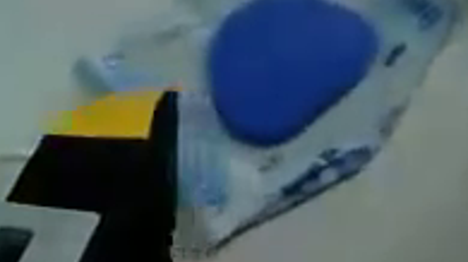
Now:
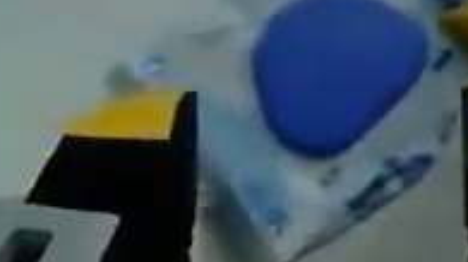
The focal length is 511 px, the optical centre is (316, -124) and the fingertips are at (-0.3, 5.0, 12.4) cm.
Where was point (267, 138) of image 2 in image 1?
[215, 126]
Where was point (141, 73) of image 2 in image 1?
[102, 66]
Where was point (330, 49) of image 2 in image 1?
[278, 47]
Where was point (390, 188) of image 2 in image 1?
[325, 177]
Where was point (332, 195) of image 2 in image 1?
[269, 181]
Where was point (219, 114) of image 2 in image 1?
[181, 108]
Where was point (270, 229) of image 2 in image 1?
[209, 209]
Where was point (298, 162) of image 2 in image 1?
[241, 149]
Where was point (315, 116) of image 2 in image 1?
[260, 108]
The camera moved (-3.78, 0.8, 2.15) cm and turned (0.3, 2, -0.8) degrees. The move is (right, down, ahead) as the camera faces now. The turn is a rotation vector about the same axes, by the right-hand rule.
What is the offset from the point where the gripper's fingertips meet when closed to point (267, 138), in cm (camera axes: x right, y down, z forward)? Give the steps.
In image 1: (215, 126)
Lens distortion: too large to triangulate
Depth by eye ≈ 19.8 cm
Right of the camera ≈ -2.1 cm
Down from the camera ≈ 11.2 cm
From the fingertips = (right, down, depth) - fingertips = (-2.1, 11.2, 19.8) - (-0.3, 5.0, 12.4) = (-1.8, 6.2, 7.4) cm
Is that point where the fingertips would close? no
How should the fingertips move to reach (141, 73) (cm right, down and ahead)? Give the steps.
In image 1: (102, 66)
Lens distortion: too large to triangulate
Depth by eye ≈ 18.3 cm
Right of the camera ≈ -6.9 cm
Down from the camera ≈ 7.8 cm
From the fingertips = (right, down, depth) - fingertips = (-6.9, 7.8, 18.3) - (-0.3, 5.0, 12.4) = (-6.6, 2.8, 5.9) cm
Is that point where the fingertips would close? no
